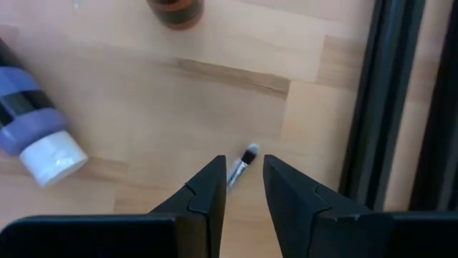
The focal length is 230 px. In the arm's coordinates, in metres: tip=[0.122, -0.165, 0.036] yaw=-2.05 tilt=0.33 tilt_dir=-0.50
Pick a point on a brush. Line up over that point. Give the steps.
Brush: at (252, 151)
Where the gripper would land: (242, 153)
Error right in the image ≈ 0.006 m
Error up in the image ≈ 0.001 m
Image right, in the arm's axes = (cos(yaw), sin(yaw)) = (cos(-2.05), sin(-2.05)) = (-0.461, -0.887)
Image up, in the arm's axes = (-sin(yaw), cos(yaw)) = (0.887, -0.461)
Move = error right × image right + error up × image up = 0.006 × (-0.461, -0.887) + 0.001 × (0.887, -0.461) = (-0.002, -0.006) m
New position = tip + move = (0.122, -0.165) + (-0.002, -0.006) = (0.120, -0.171) m
Distance to move = √((-0.002)² + (-0.006)²) = 0.006 m
Lined up before moving (within 0.02 m)? 0.006 < 0.02, so yes
